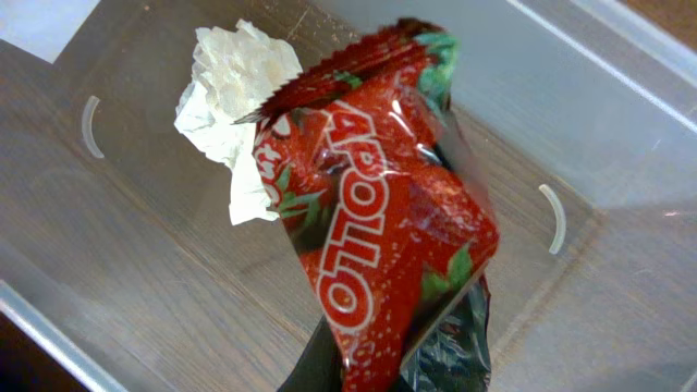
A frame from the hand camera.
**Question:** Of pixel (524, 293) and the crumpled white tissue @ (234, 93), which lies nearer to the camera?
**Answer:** The crumpled white tissue @ (234, 93).

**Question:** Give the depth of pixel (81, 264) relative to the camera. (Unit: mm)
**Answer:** Roughly 215 millimetres.

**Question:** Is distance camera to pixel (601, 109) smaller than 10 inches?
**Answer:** Yes.

